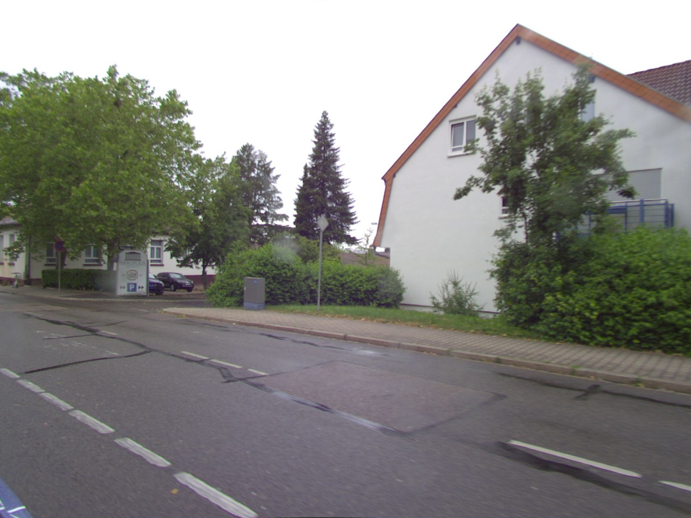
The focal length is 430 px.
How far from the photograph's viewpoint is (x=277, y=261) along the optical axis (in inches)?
634

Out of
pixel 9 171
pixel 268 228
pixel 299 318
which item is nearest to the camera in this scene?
pixel 299 318

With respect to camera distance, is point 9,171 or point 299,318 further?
point 9,171

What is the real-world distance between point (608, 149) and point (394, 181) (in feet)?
38.7

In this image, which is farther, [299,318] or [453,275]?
[453,275]

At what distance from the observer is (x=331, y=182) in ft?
148

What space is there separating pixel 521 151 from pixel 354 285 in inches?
374

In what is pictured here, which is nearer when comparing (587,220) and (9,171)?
(587,220)

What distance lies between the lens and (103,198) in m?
20.7

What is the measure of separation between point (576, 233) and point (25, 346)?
12.1 m

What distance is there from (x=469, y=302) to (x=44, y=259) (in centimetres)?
3445

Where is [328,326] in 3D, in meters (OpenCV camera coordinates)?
(-0.45, 1.64, 10.75)

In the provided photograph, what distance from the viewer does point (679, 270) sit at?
313 inches

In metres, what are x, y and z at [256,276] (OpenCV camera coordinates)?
(-3.32, 0.63, 15.87)

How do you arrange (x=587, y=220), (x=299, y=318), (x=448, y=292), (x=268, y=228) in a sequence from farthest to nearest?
(x=268, y=228)
(x=448, y=292)
(x=299, y=318)
(x=587, y=220)

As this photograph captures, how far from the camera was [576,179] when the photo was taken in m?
10.1

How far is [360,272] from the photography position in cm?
1829

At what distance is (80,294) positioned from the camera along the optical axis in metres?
24.5

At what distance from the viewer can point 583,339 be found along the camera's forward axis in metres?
8.62

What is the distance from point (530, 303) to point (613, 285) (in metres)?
1.77

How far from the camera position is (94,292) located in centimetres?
2463

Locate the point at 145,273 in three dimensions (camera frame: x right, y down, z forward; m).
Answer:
(-11.14, 0.78, 23.40)

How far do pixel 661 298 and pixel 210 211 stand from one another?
2183 cm
